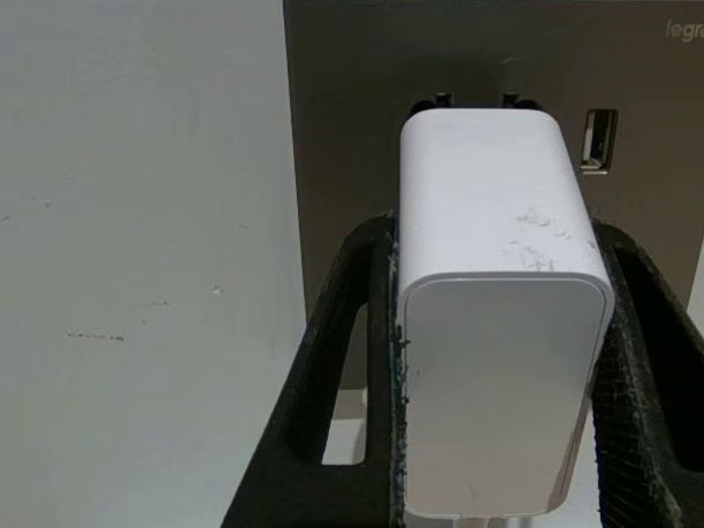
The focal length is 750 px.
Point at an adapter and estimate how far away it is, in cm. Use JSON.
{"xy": [499, 312], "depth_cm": 11.1}
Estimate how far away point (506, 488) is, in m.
0.136
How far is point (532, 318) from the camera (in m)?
0.112
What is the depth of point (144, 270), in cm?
17.1
